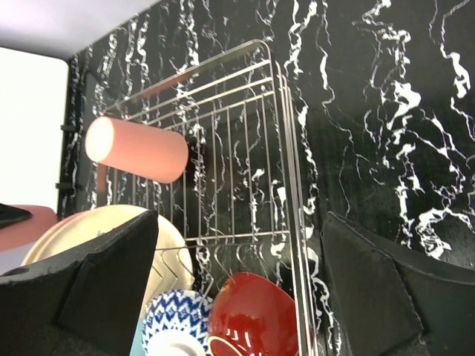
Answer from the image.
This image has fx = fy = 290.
1. Which of the two, the rack or the blue-white patterned bowl @ (174,322), is further from the camera?
rack
2. How wide must the gripper open to fit around the salmon-pink tumbler @ (151,152)? In inches, please.
2.7
3. How far apart, point to point, are the blue-white patterned bowl @ (174,322) and the red bowl @ (253,319)? In inches, please.
4.1
4. What's the span of the salmon-pink tumbler @ (151,152) along its longest direction? In inches, please.
5.7
